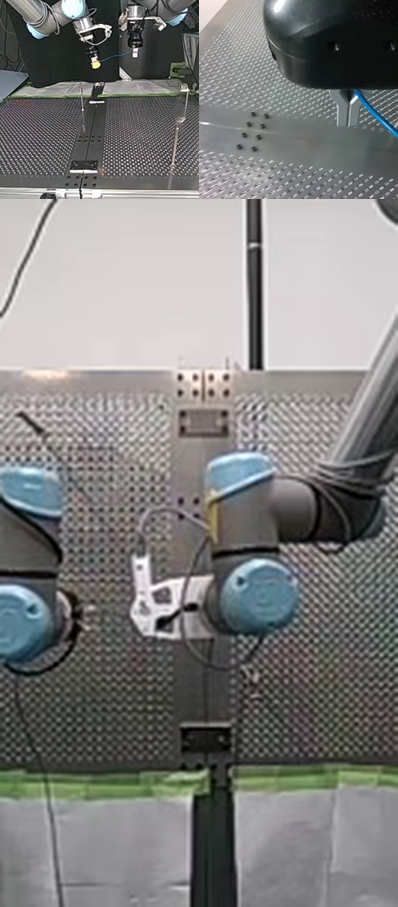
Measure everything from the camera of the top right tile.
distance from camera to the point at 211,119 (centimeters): 58.3
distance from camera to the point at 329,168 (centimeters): 49.4
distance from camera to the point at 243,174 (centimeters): 48.9
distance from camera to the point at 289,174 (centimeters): 49.0
